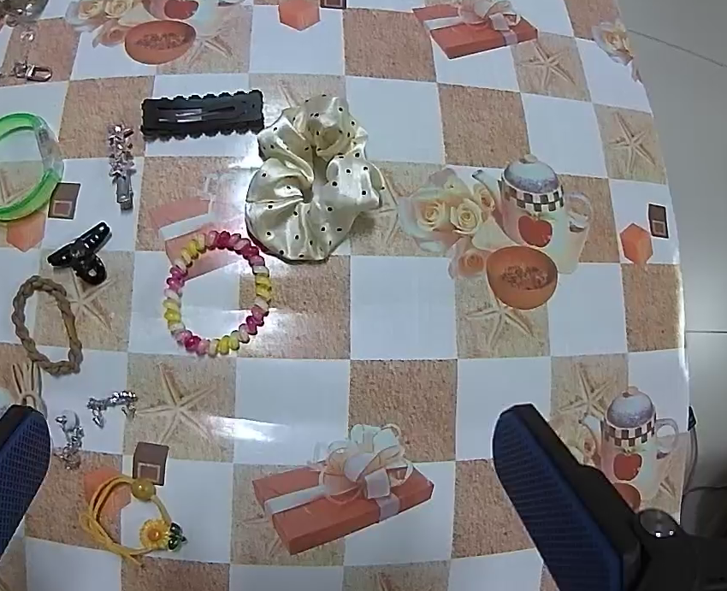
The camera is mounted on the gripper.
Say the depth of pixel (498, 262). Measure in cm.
33.5 cm.
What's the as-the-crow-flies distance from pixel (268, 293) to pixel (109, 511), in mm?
That's roughly 164 mm.
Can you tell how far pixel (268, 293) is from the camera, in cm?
About 30.6 cm.
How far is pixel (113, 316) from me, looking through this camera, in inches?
11.5 in from the camera.
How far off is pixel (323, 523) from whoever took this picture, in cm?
28.8 cm.
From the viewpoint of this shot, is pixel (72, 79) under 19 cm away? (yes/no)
No.
